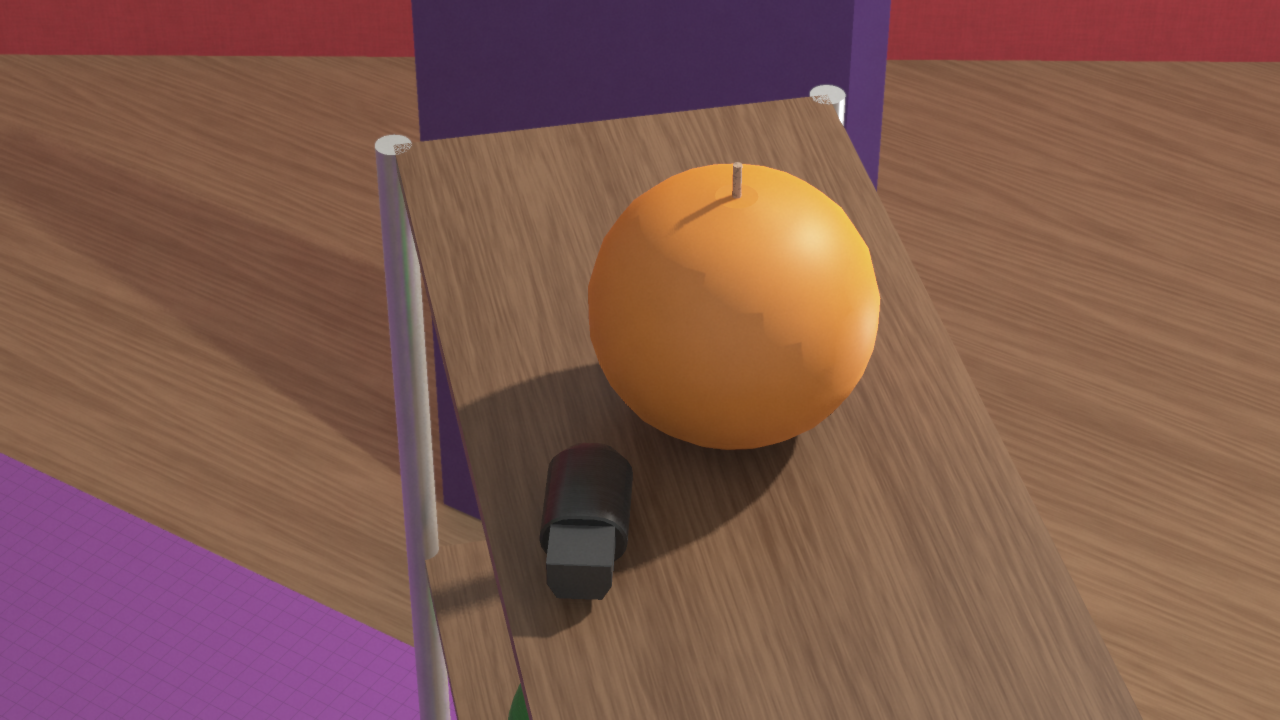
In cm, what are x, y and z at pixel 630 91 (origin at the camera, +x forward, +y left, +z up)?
(239.0, 0.9, 26.0)

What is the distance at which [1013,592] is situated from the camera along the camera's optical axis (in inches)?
25.82

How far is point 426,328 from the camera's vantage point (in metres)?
3.183

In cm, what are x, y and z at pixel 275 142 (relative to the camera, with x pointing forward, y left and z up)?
(352.0, 52.1, 31.1)

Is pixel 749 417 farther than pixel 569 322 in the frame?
No

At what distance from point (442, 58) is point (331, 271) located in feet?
2.695

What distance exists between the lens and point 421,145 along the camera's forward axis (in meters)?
0.823

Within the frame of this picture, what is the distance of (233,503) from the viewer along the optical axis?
2.919m

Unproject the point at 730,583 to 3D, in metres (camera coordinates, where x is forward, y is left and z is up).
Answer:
(0.658, -0.024, -0.060)

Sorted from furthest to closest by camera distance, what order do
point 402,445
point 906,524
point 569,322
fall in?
point 402,445 > point 569,322 > point 906,524

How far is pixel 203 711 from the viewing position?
1.383 m

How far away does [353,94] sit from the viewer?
3.620 meters

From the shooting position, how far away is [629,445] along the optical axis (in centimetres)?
70.3

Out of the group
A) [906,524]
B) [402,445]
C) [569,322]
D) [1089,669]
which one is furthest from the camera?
[402,445]

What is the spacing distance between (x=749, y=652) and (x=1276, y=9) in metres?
3.189

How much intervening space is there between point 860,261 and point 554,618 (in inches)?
5.06

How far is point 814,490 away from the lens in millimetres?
688

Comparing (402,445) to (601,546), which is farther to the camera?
(402,445)

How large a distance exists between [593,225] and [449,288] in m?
0.055

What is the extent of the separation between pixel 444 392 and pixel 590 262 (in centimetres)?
203.9

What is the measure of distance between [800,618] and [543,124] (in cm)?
186.2

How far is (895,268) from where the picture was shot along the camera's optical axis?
2.523 ft
